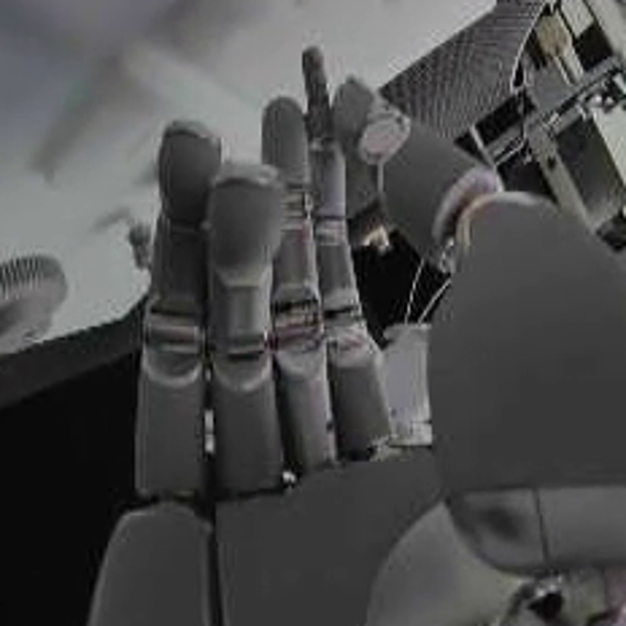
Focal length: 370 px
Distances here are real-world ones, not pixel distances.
Any idea how far the spot at pixel (290, 17) is from the spot at pixel (125, 209)? 11.7 cm
Which has more distance from the camera: the spot at pixel (238, 9) or the spot at pixel (443, 117)? The spot at pixel (443, 117)
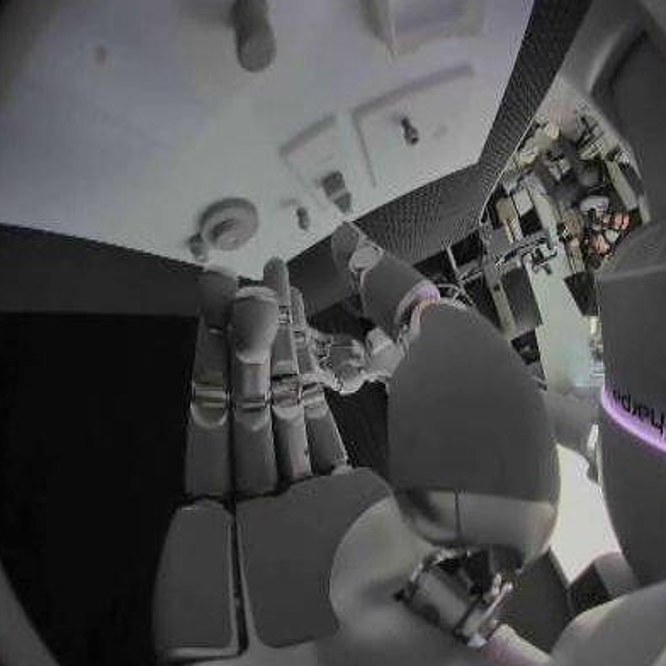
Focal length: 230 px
Any idea how far the disc near (226, 223) is from the spot at pixel (398, 145)? 18.2 cm
Which has more distance from the camera: the spot at pixel (197, 269) or the disc near (226, 223)? The spot at pixel (197, 269)
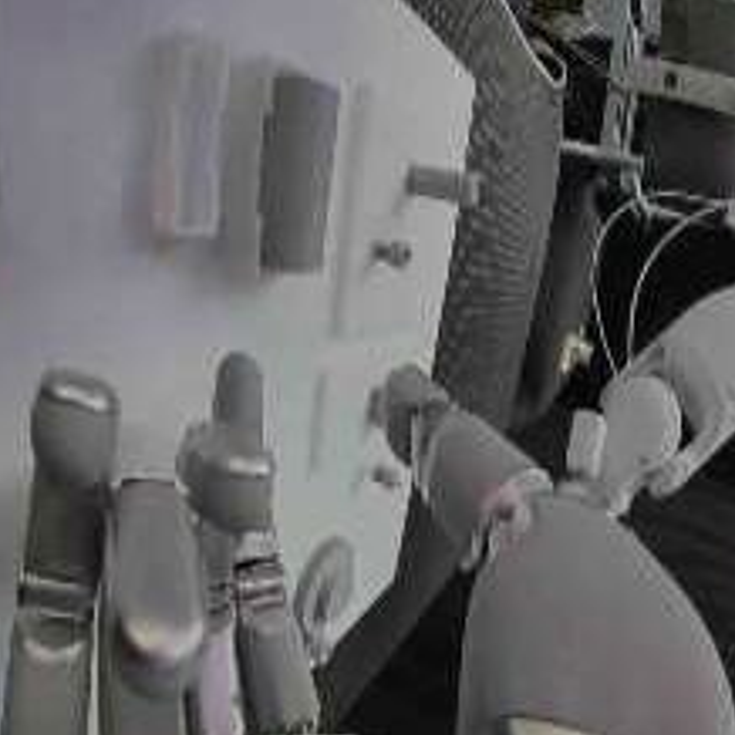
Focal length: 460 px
Any idea how far the dark block near (298, 170) is from the spot at pixel (35, 274)? 9.2 cm
Which has more distance from the camera: the dark block near (298, 170) or the spot at pixel (38, 214)? The dark block near (298, 170)
